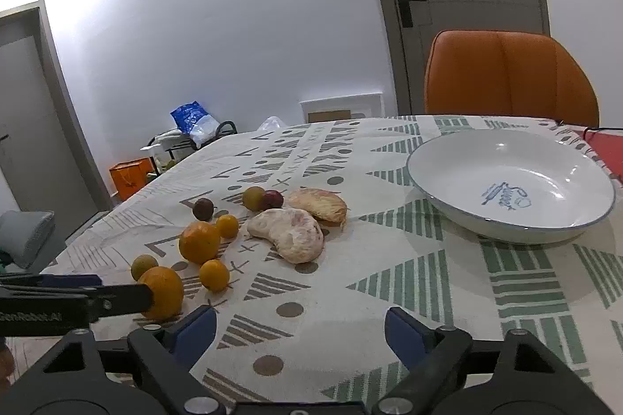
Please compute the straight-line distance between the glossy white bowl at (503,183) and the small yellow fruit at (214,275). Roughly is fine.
about 29cm
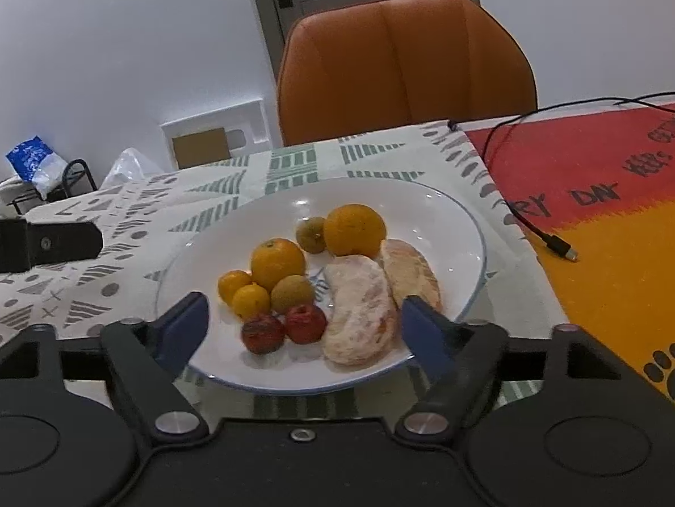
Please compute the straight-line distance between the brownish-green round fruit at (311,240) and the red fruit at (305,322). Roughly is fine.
about 8cm
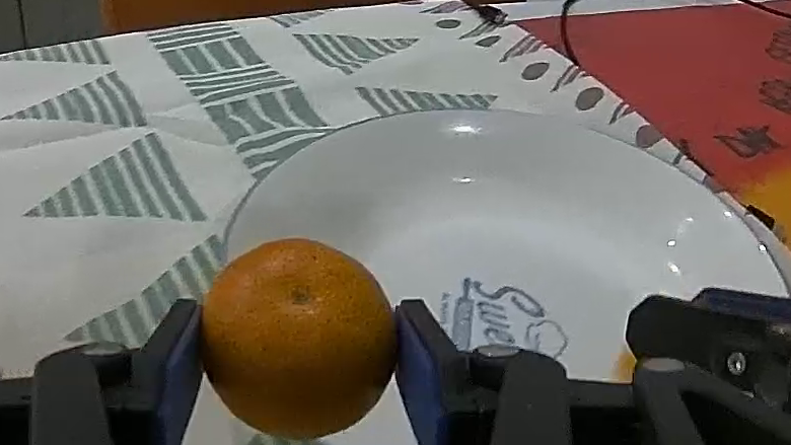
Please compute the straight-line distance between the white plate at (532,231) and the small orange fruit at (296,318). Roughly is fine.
about 21cm
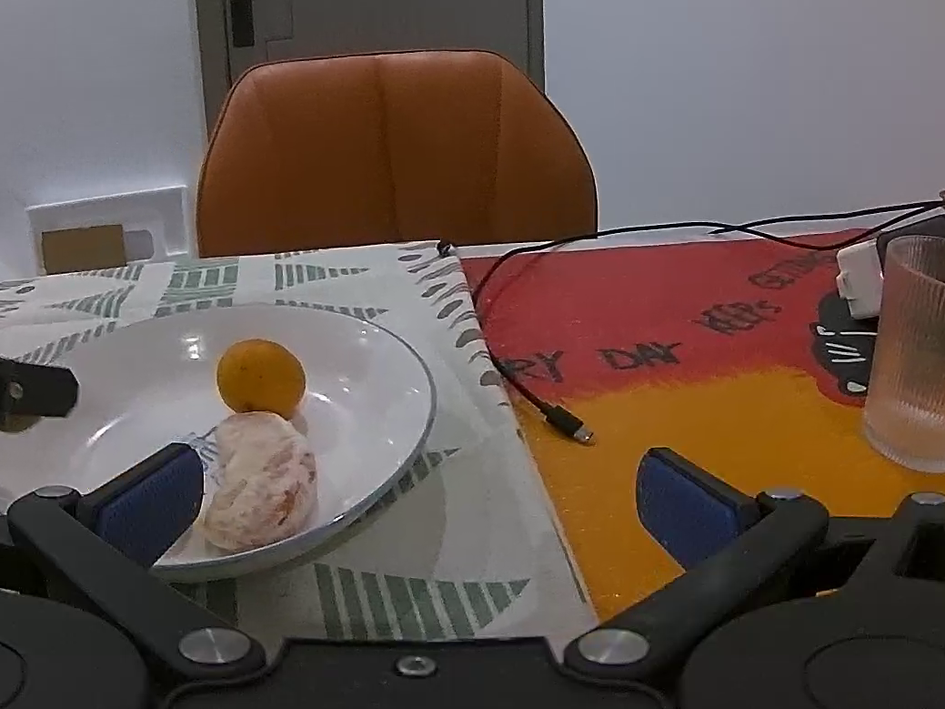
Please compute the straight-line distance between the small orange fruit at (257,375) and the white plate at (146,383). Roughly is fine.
about 8cm
